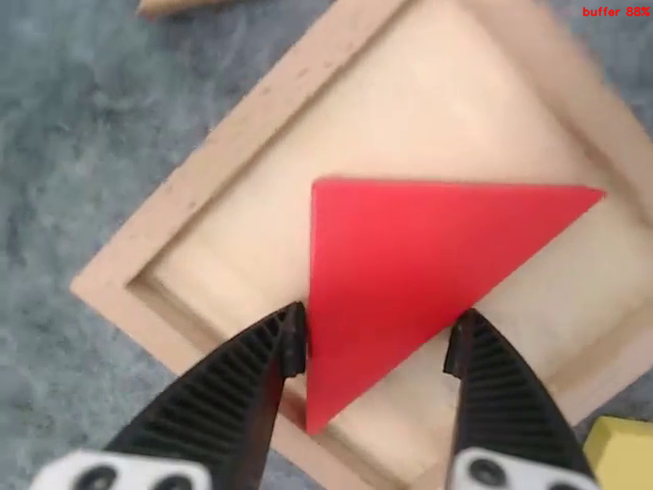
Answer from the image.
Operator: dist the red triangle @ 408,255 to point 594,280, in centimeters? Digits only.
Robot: 5.7
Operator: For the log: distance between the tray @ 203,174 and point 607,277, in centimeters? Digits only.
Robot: 11.6
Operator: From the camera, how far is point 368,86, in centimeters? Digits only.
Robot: 11.7
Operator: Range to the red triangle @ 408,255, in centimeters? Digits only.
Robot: 12.0
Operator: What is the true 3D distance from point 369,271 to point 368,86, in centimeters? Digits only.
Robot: 4.7
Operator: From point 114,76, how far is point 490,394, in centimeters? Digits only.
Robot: 11.2
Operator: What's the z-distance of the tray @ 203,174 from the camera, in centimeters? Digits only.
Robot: 11.7
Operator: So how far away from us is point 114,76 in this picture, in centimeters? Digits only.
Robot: 11.2
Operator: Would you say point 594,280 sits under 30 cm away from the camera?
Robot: yes
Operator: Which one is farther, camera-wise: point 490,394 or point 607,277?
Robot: point 607,277
